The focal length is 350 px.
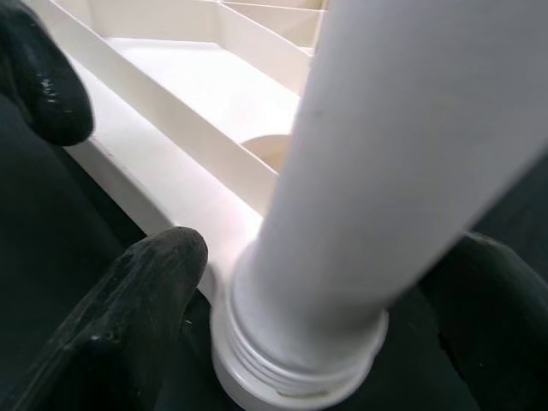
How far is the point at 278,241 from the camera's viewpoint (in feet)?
0.24

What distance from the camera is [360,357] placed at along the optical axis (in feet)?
0.29

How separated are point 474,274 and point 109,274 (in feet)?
0.24

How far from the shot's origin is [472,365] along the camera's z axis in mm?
70

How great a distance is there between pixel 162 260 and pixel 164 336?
0.60 inches

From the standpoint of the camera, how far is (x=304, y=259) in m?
0.07

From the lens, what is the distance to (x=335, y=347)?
8.2cm

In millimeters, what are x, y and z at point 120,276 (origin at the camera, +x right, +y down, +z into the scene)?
(-29, 14, 65)

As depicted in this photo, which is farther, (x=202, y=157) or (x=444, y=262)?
(x=202, y=157)

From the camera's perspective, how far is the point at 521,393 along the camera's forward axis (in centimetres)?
6.2

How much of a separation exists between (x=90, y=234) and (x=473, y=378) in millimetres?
151

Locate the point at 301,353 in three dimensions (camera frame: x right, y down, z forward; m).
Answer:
(0.007, 0.037, 0.083)

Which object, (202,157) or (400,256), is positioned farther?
(202,157)

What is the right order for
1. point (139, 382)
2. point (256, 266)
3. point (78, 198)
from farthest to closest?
point (78, 198) → point (256, 266) → point (139, 382)

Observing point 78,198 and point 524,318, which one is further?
point 78,198

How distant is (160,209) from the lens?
0.14 m

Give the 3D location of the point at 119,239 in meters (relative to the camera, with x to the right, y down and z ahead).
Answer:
(-0.068, 0.017, 0.152)

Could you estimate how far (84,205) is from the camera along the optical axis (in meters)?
0.16

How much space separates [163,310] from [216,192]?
96 mm

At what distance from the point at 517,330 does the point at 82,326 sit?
7.6cm

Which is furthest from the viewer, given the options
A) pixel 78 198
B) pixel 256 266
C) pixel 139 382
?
pixel 78 198

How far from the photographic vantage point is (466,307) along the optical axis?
72 millimetres

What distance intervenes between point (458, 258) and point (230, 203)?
105 millimetres
